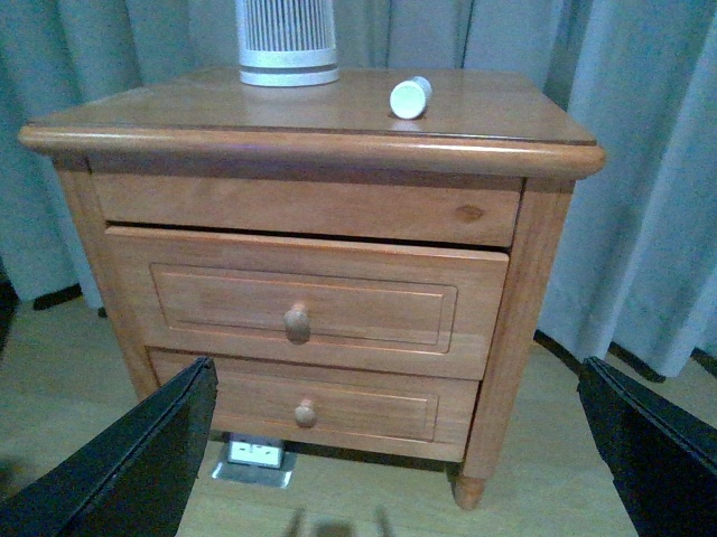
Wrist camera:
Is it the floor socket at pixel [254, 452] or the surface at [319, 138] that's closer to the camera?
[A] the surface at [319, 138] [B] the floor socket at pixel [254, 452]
[A] the surface at [319, 138]
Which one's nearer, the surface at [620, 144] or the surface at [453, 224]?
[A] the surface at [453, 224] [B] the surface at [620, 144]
[A] the surface at [453, 224]
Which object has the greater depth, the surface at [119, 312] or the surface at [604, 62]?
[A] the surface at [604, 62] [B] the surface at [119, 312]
[A] the surface at [604, 62]
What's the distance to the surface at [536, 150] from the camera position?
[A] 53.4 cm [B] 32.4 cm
[B] 32.4 cm
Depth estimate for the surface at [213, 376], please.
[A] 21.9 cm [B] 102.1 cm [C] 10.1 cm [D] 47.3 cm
[C] 10.1 cm
